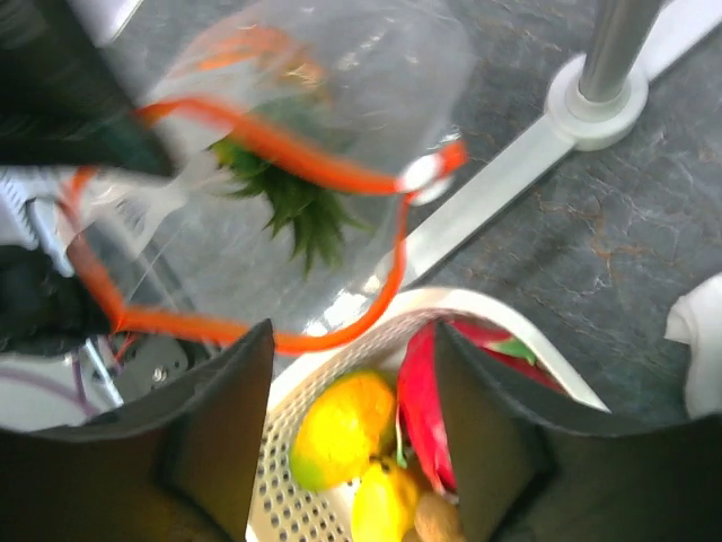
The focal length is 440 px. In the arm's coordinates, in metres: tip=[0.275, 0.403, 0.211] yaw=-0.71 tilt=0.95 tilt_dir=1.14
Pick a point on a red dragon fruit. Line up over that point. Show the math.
Red dragon fruit: at (420, 420)
Going straight down, the gripper lands at: (426, 314)
Gap right in the image: about -0.003 m
Gap up in the image: about -0.061 m
Image right, in the arm's axes = (cos(yaw), sin(yaw)) = (cos(-0.71), sin(-0.71)) = (0.758, -0.652)
Image up, in the arm's axes = (-sin(yaw), cos(yaw)) = (0.652, 0.758)
Move = gap right * image right + gap up * image up = -0.003 * (0.758, -0.652) + (-0.061) * (0.652, 0.758) = (-0.042, -0.044) m
Goal = tip + move = (0.275, 0.403) + (-0.042, -0.044) = (0.233, 0.359) m
Distance to move = sqrt((-0.042)^2 + (-0.044)^2) = 0.061 m
Lined up to begin with (within 0.02 m)? 0.061 >= 0.02, so no
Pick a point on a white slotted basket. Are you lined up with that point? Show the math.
White slotted basket: at (287, 514)
Going straight down, the gripper lands at: (426, 314)
Gap right in the image: about -0.114 m
Gap up in the image: about -0.152 m
Image right, in the arm's axes = (cos(yaw), sin(yaw)) = (cos(-0.71), sin(-0.71)) = (0.758, -0.652)
Image up, in the arm's axes = (-sin(yaw), cos(yaw)) = (0.652, 0.758)
Move = gap right * image right + gap up * image up = -0.114 * (0.758, -0.652) + (-0.152) * (0.652, 0.758) = (-0.186, -0.041) m
Goal = tip + move = (0.275, 0.403) + (-0.186, -0.041) = (0.089, 0.362) m
Distance to move = sqrt((-0.186)^2 + (-0.041)^2) = 0.190 m
Lined up (within 0.02 m)? 0.190 >= 0.02, so no
